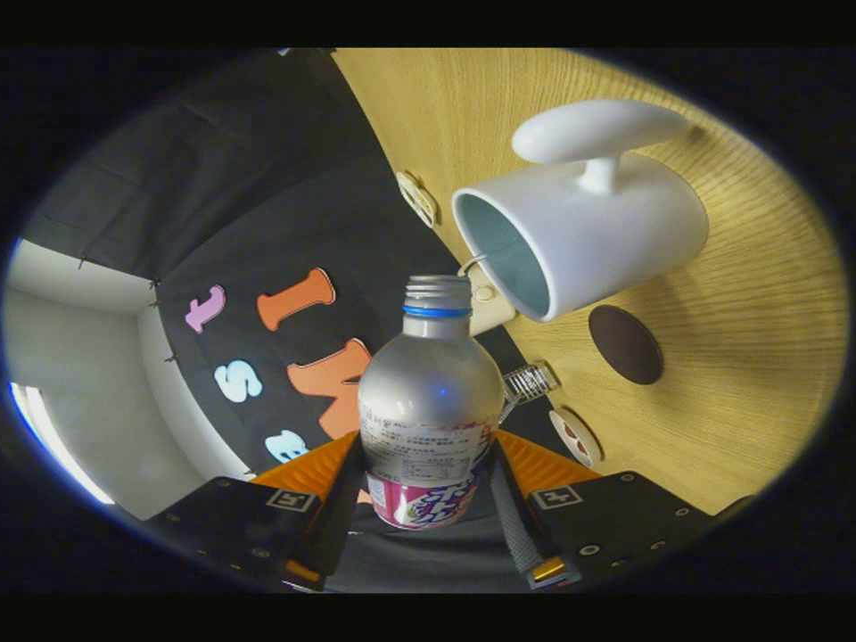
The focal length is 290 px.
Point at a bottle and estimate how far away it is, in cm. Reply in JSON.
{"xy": [430, 393], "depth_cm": 9.9}
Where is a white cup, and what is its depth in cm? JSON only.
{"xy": [584, 221], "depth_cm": 7.8}
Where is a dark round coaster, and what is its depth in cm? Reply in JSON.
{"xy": [620, 335], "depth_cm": 20.3}
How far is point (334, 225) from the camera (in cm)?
82.7
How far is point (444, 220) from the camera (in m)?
0.550
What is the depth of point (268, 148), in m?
0.641
